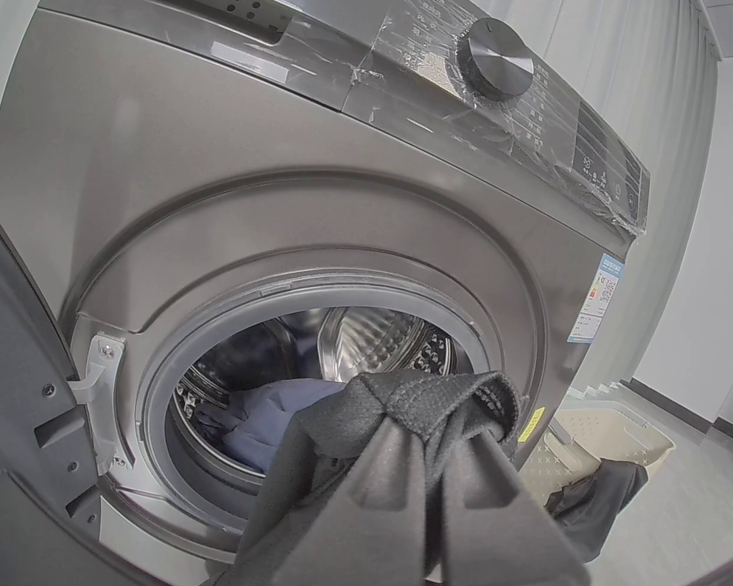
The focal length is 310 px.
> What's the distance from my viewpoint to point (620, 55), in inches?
I'd estimate 28.3 in.
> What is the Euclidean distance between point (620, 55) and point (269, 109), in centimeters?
Approximately 146.9 cm.
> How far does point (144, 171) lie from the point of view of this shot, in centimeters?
Maybe 14.6 cm.
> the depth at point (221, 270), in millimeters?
I'd estimate 189 mm.
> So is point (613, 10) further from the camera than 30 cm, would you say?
Yep.
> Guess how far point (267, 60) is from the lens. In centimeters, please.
The camera is 13.4 cm from point (267, 60).
